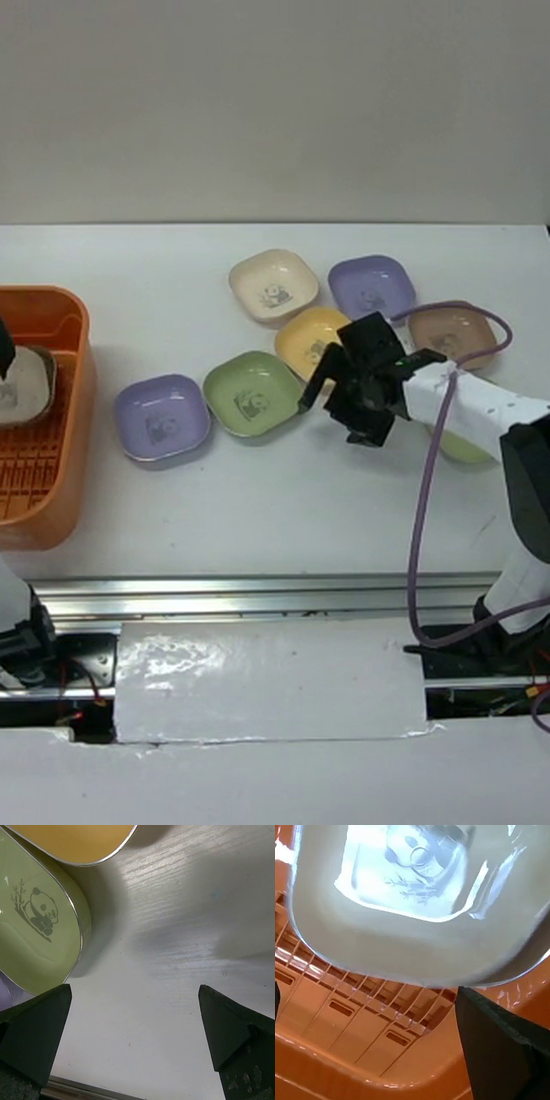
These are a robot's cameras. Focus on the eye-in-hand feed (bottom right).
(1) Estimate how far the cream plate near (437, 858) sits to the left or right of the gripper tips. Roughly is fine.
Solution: 4 cm to the right.
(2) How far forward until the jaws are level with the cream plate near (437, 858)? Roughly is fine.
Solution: 11 cm from the fingertips.
